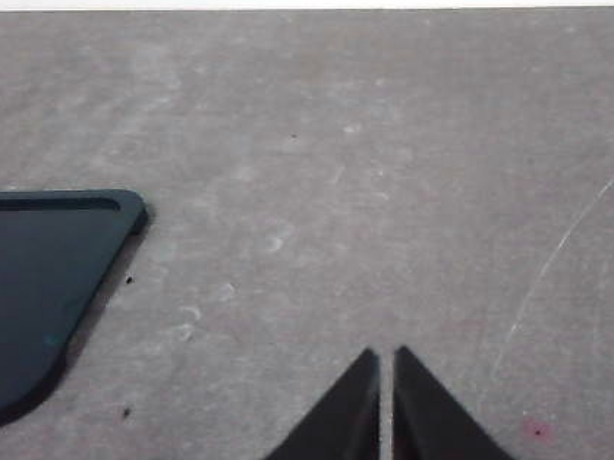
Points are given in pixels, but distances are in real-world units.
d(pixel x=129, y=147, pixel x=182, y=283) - 160 mm.
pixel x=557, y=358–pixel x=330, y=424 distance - 207 mm.
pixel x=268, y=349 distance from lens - 292 mm.
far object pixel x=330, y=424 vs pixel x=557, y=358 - Pixel x=557, y=358.
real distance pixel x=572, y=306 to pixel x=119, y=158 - 298 mm.
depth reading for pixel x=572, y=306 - 295 mm.
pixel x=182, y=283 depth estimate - 335 mm.
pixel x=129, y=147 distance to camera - 460 mm.
